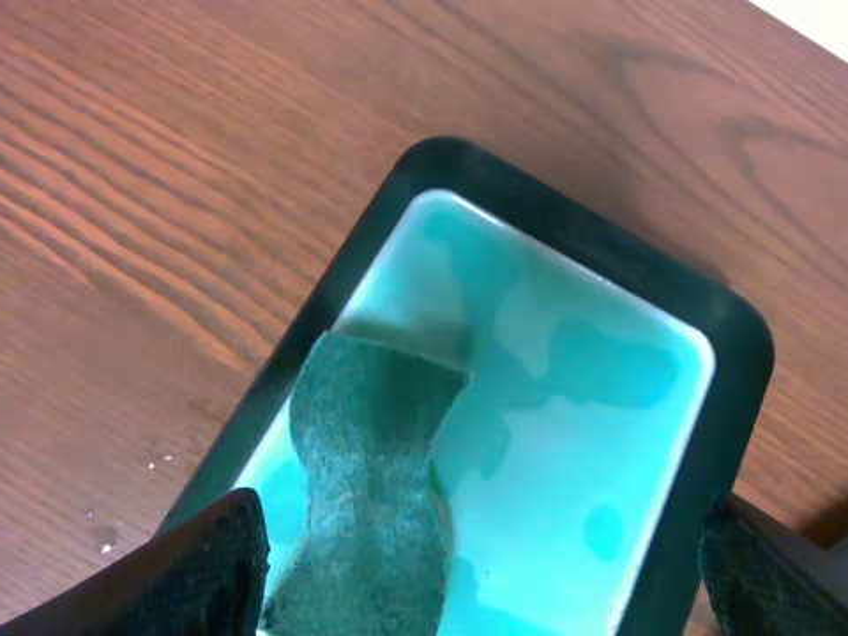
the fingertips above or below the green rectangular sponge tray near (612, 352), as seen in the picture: below
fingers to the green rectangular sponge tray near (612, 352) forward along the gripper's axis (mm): 171
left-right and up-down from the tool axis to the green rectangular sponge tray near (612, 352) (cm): right: 6 and down: 6
